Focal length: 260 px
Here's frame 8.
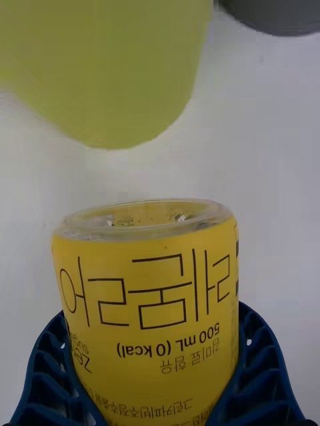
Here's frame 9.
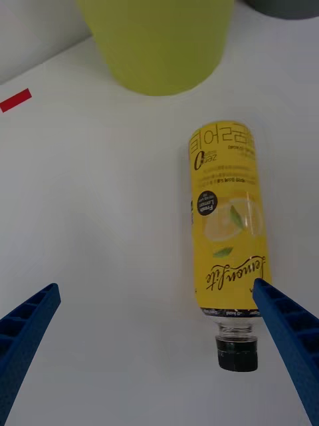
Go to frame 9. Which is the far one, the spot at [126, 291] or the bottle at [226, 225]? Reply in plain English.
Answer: Probably the spot at [126, 291].
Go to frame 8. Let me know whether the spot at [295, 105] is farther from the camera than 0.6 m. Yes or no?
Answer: No.
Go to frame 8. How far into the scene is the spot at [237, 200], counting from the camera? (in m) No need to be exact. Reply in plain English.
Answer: The spot at [237, 200] sits about 0.24 m away.
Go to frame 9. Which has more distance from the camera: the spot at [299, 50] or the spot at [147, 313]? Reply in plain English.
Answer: The spot at [299, 50] sits farther back.
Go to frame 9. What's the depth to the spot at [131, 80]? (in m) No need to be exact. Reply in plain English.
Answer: Roughly 0.32 m.
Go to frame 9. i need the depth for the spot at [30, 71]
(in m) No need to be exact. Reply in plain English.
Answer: The camera is 0.37 m from the spot at [30, 71].
